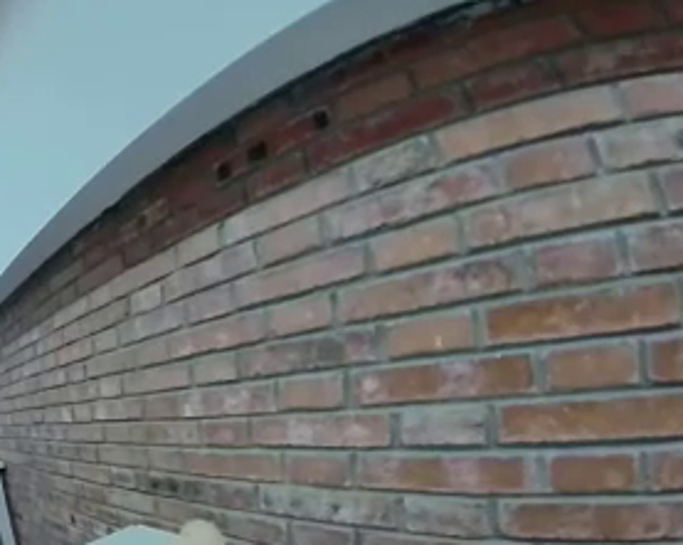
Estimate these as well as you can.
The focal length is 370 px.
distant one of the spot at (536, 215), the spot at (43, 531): The spot at (43, 531)
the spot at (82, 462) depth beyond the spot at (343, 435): 0.250m
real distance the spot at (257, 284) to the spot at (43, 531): 1.300m
